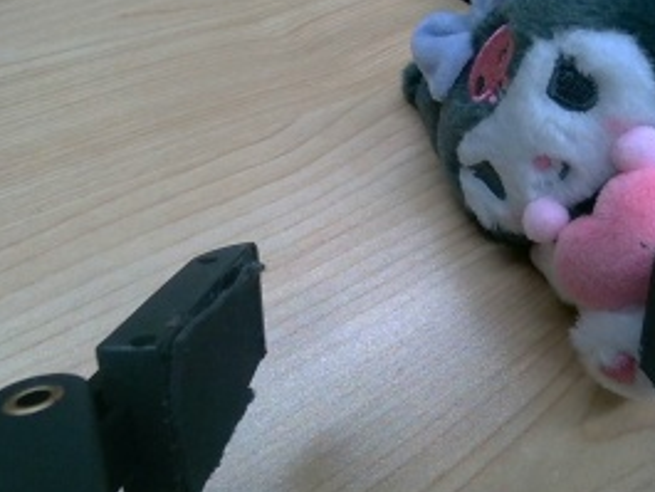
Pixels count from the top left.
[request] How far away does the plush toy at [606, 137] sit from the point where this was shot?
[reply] The camera sees the plush toy at [606, 137] at a depth of 0.108 meters.
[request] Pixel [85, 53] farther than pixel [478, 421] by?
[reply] The camera's distance to pixel [85, 53] is greater than its distance to pixel [478, 421] by 0.099 meters.
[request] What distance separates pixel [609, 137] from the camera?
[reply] From where the picture was taken, pixel [609, 137] is about 0.108 meters away.
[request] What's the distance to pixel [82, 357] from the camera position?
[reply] The camera is separated from pixel [82, 357] by 0.141 meters.
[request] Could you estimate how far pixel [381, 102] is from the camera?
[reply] Measured from the camera, pixel [381, 102] is 0.186 meters away.
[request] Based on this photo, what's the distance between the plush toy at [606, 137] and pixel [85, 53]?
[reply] The distance of the plush toy at [606, 137] from pixel [85, 53] is about 0.194 meters.
